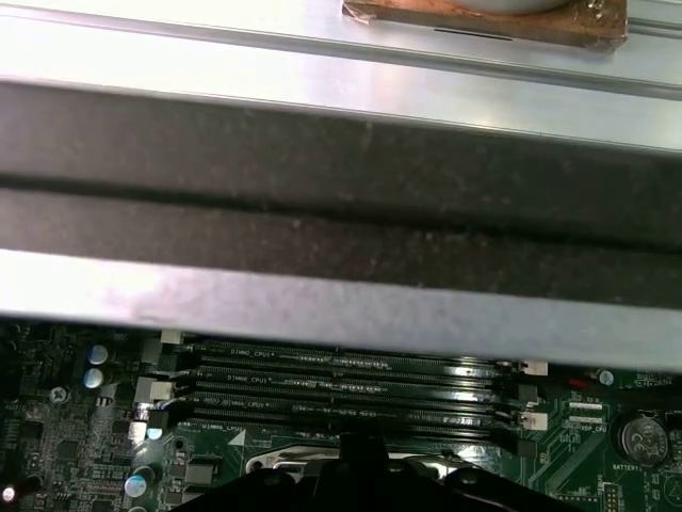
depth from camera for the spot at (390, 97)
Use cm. 22.4cm.
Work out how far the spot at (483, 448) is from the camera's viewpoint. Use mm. 173mm.
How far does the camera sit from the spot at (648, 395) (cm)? 18.1cm.
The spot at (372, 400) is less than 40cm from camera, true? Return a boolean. True
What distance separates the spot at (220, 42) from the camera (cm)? 22.2cm.
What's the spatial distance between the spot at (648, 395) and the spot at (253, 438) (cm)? 17.0cm.
